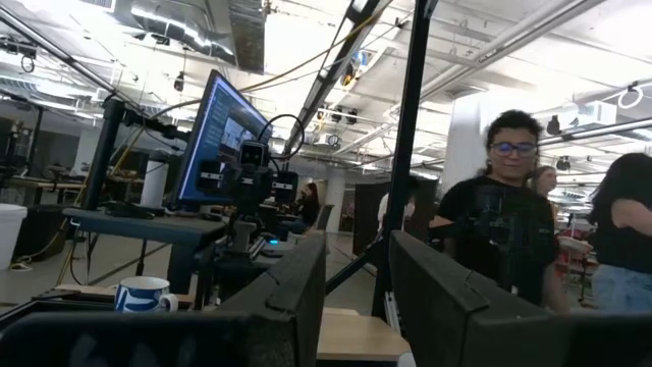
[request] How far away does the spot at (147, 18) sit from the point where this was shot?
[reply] 312.5 cm
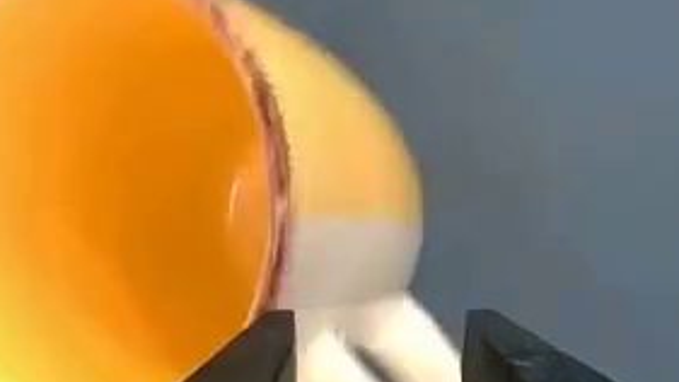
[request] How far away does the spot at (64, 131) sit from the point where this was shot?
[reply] 16.7 cm
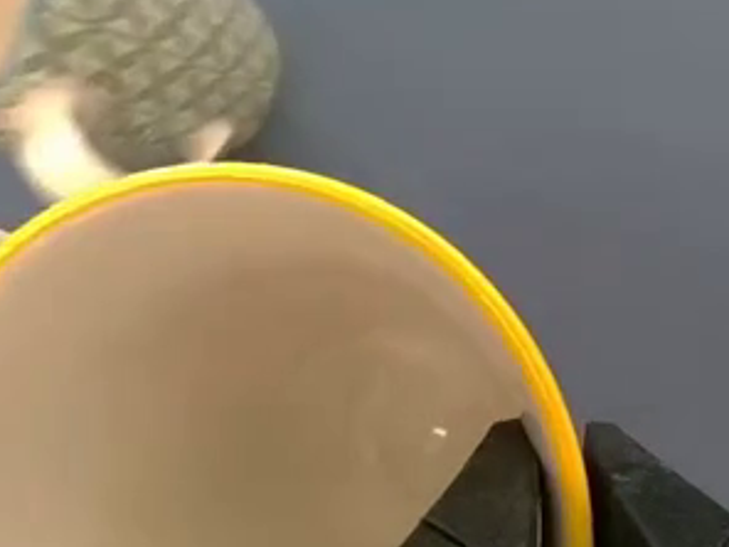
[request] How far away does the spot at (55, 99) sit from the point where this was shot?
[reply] 22.2 cm
